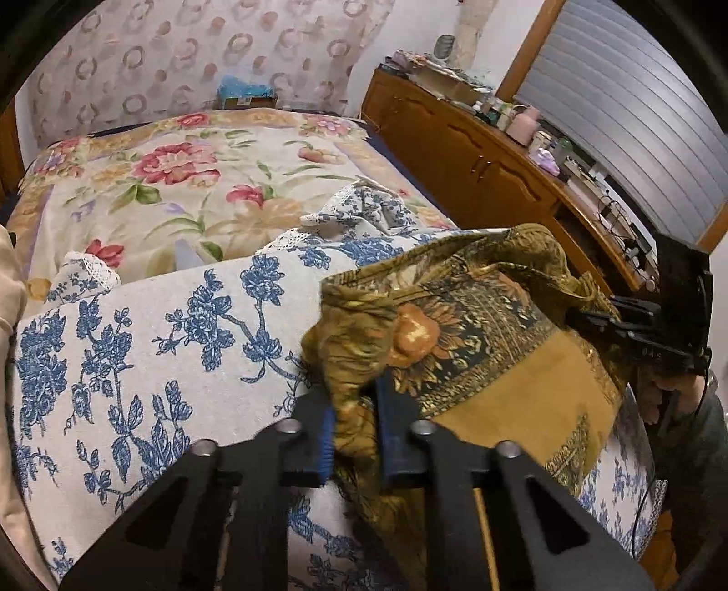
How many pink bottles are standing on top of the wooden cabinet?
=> One pink bottle
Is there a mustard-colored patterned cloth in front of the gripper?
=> Yes, a mustard-colored patterned cloth is in front of the gripper.
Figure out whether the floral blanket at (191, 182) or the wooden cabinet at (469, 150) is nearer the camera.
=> The floral blanket.
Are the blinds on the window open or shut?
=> The blinds are shut.
